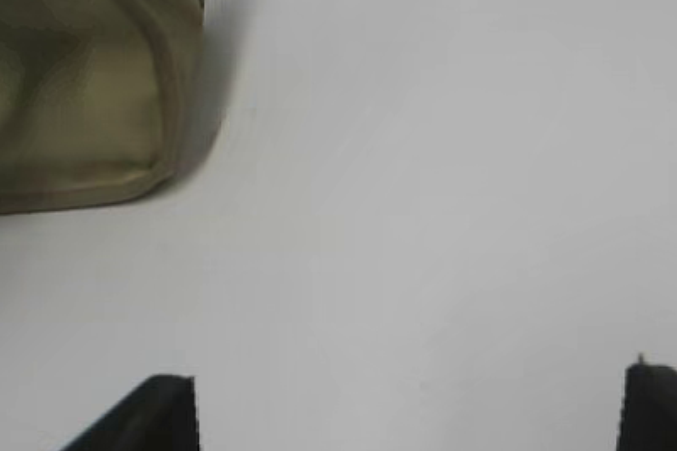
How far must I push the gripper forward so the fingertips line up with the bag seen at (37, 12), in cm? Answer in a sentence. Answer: Along where the gripper points, the separation between its tips and the bag seen at (37, 12) is 28.5 centimeters.
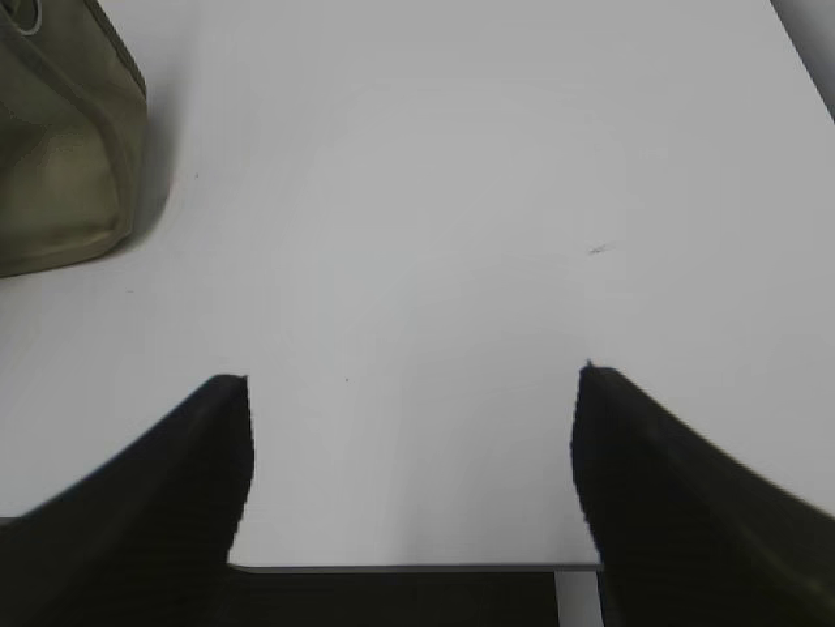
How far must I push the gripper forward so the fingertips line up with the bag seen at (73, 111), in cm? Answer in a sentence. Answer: Along where the gripper points, the separation between its tips and the bag seen at (73, 111) is 27.5 centimeters.
